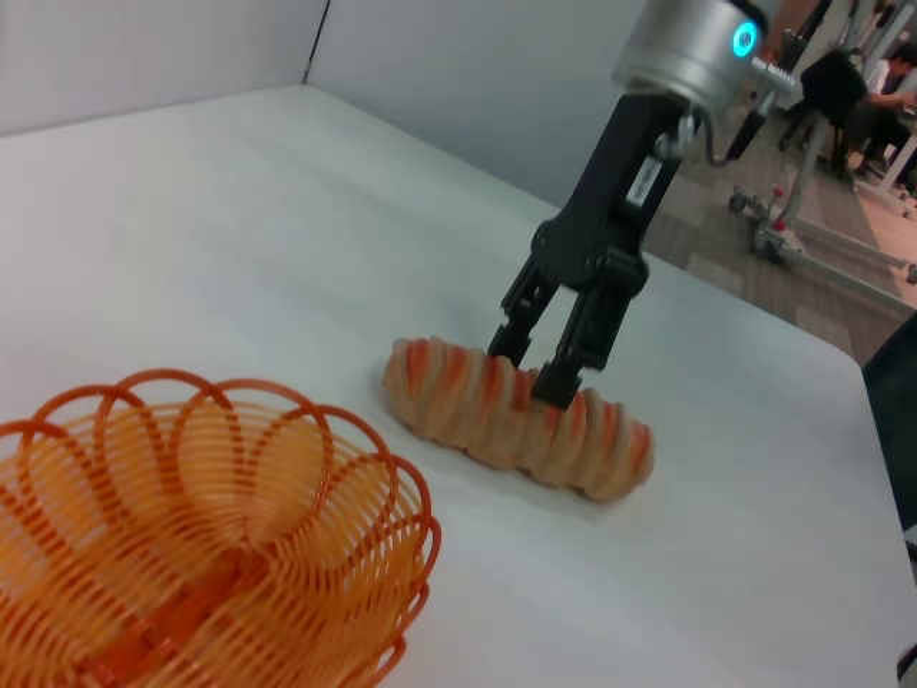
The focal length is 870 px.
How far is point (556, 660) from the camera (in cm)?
32.4
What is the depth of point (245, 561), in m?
0.288
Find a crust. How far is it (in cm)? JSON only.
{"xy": [516, 419], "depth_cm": 39.5}
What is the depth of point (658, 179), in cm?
37.3
